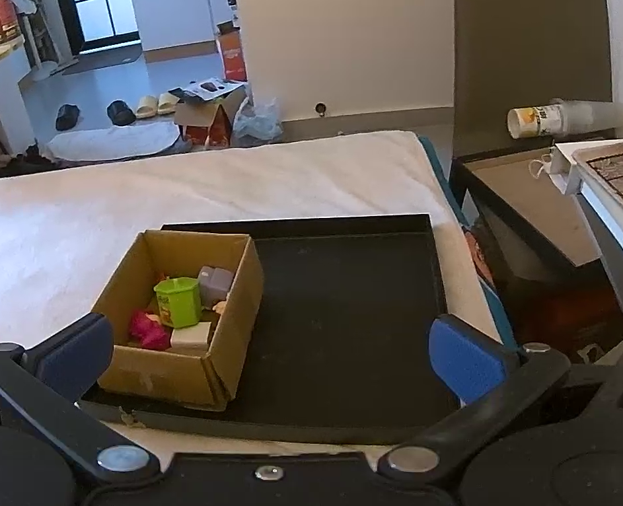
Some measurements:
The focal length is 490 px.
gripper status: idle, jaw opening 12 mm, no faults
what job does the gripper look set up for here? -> probably picking small items from a container
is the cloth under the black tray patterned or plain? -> It's a plain, pale cream cloth with no obvious pattern.
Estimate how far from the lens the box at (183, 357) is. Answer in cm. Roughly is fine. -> 41
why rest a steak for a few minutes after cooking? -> so it keeps more of its juices
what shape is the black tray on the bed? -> rectangular, with a low rim
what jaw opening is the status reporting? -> 12 mm
